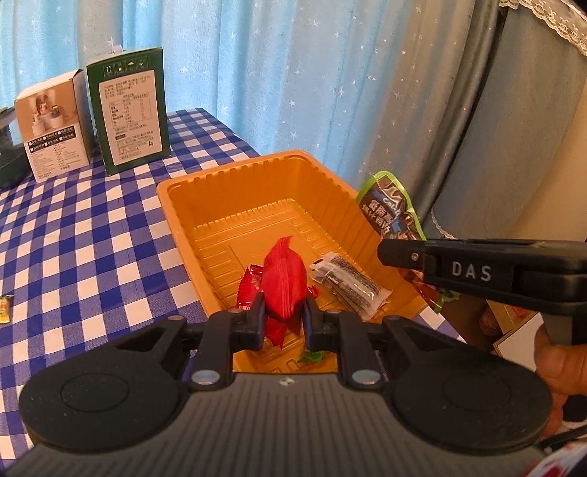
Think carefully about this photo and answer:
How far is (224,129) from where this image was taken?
564 mm

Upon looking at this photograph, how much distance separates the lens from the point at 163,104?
0.395 metres

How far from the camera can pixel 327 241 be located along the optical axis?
35.3cm

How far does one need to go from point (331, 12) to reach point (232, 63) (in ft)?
1.083

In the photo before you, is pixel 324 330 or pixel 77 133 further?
pixel 77 133

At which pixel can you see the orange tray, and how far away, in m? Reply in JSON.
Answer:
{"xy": [191, 205], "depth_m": 0.325}

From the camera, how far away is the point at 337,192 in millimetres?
337

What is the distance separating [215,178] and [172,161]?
174mm

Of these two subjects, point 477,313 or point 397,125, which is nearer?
point 397,125

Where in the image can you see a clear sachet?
[349,288]

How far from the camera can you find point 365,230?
31.1cm

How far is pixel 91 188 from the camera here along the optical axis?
1.223 feet

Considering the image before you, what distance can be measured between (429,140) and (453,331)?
0.920 m

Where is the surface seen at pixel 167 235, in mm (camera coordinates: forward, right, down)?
(327, -152, 5)

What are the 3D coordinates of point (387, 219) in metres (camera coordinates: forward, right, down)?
(0.197, 0.077, -0.009)

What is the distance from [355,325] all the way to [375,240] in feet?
0.746

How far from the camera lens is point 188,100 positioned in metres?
0.661

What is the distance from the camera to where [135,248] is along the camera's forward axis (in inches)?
12.02

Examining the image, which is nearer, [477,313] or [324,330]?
[324,330]
